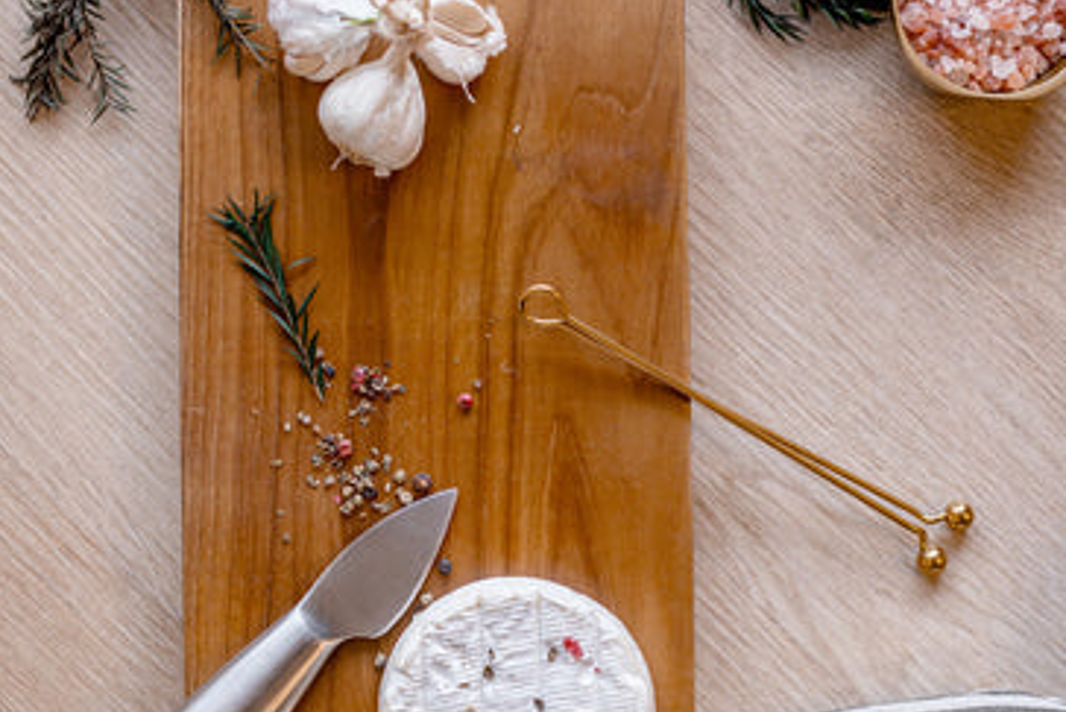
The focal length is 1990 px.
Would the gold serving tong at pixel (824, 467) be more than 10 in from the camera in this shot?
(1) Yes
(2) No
1
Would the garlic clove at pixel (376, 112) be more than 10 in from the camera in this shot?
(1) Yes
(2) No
1
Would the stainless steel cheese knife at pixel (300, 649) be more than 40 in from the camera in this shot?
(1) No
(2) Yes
1
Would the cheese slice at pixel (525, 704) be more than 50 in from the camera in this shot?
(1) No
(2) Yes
1
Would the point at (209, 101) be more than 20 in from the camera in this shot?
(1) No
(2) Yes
2
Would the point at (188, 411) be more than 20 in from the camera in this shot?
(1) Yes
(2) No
1
